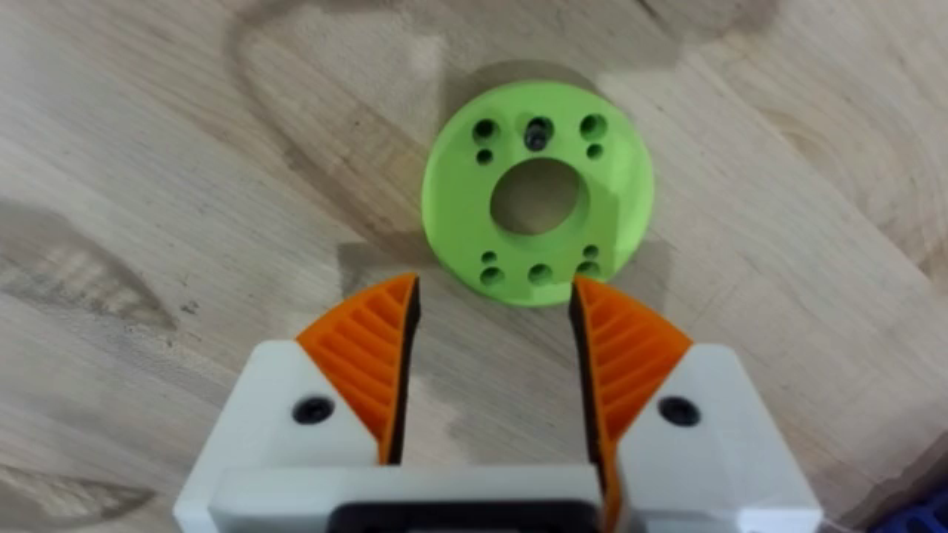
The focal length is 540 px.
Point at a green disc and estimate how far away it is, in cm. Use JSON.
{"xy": [531, 119], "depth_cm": 19.1}
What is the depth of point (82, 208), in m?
0.215
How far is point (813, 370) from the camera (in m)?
0.271
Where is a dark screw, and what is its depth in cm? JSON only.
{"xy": [314, 407], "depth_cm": 11.6}
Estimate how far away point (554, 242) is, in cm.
22.0
